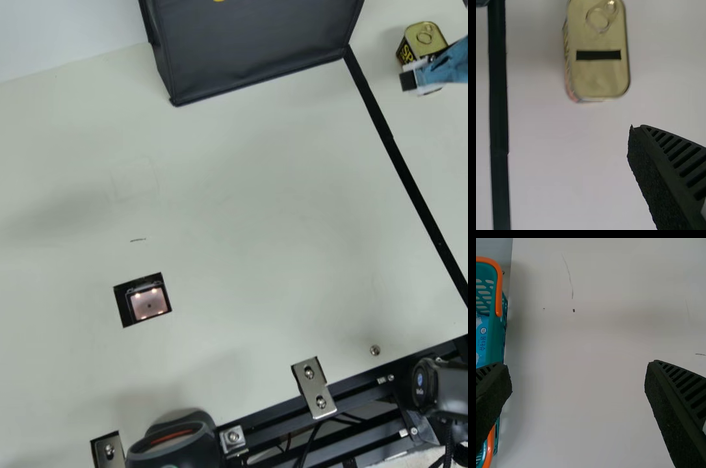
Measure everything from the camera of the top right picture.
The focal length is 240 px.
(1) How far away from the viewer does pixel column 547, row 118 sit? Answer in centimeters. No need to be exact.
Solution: around 25 cm
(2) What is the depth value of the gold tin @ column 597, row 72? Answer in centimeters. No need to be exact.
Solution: around 22 cm
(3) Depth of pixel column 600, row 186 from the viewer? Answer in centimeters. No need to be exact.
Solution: around 26 cm
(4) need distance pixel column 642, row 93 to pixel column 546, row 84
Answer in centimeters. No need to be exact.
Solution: around 11 cm
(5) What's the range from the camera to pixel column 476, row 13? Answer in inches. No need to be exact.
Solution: around 9 in
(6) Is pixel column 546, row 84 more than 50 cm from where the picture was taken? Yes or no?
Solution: no
